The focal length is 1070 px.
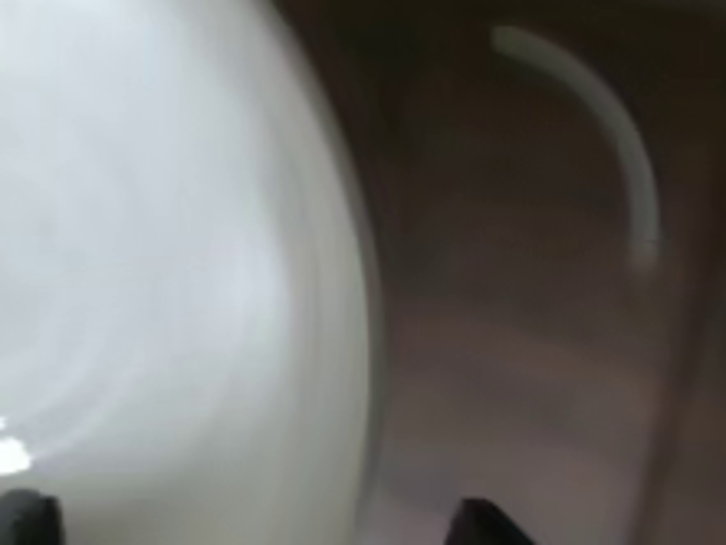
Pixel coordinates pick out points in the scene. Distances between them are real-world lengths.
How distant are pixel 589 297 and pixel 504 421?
2.2 cm

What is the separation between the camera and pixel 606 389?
158 millimetres

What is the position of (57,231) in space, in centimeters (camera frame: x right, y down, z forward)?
(-3.9, -0.5, 13.4)

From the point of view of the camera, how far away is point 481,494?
0.162m

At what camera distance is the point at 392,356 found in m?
0.158

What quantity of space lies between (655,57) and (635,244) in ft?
0.085

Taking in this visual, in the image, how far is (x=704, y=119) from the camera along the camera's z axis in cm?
15.1

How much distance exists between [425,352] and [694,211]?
0.138 feet

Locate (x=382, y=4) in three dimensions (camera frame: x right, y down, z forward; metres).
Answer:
(0.002, -0.038, 0.148)

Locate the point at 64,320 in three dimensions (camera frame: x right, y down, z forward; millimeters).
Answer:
(-39, 6, 137)

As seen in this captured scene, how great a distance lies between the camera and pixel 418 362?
0.158 m

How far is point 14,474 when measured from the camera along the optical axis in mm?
141

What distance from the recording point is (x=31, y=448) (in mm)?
141

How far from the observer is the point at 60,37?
126mm

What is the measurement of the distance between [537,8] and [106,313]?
0.235 ft

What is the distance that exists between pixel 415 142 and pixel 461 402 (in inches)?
1.51

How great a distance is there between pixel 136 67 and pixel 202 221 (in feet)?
0.069

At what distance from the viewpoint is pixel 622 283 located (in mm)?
155
